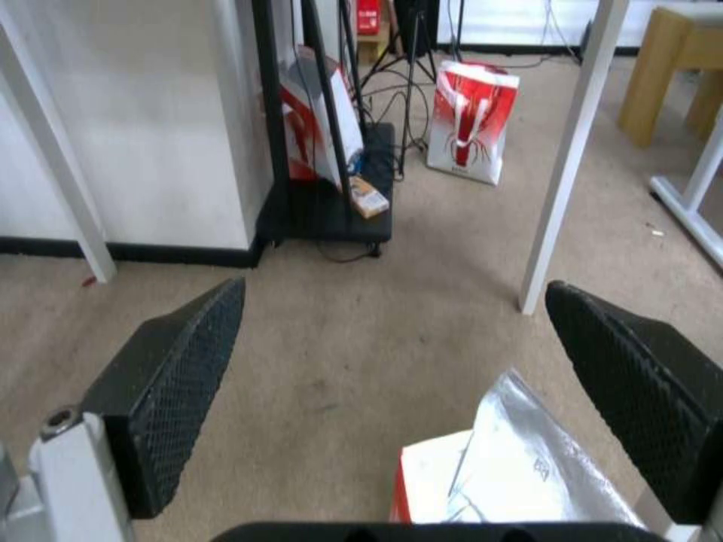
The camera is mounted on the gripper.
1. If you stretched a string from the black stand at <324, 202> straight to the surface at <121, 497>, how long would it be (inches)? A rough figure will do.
Around 45 inches, point to point.
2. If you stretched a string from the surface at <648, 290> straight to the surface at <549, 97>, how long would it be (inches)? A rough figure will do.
Around 54 inches, point to point.
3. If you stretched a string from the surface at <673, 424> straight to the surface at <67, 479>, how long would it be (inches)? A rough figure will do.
Around 4 inches, point to point.
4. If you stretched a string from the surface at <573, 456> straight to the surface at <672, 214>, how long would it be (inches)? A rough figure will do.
Around 50 inches, point to point.
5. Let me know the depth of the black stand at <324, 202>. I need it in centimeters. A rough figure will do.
It's 119 centimeters away.
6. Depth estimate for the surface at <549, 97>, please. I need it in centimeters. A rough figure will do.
I'd say 210 centimeters.
